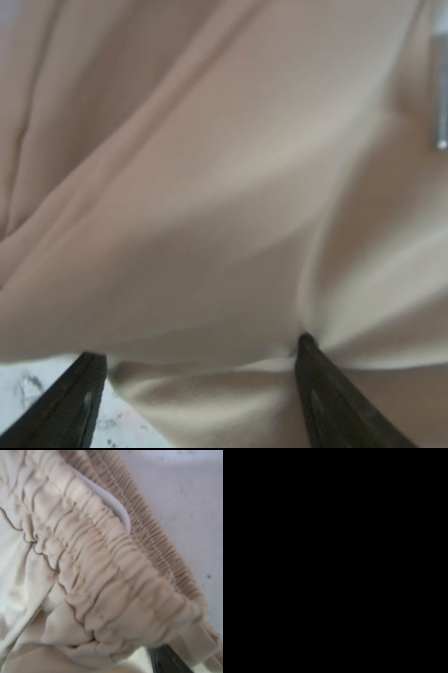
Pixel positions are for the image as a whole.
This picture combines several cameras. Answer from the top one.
Along the gripper's own axes, the white drawstring at <443, 101> is offset from the fingertips by 6 cm right, 8 cm up and 0 cm forward.
